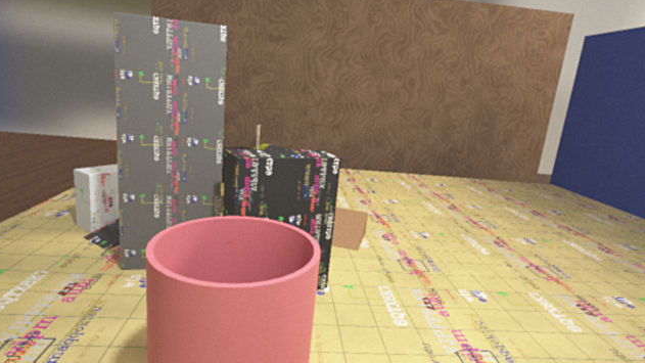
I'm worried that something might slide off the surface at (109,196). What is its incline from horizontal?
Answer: approximately 90°
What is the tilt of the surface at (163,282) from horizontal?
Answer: approximately 90°
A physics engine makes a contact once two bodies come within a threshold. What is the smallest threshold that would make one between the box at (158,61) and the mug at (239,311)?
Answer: approximately 87 millimeters
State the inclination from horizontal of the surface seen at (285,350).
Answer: approximately 90°
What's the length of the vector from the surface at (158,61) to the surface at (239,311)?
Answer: approximately 238 millimeters
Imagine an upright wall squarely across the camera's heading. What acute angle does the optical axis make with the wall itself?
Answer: approximately 76°
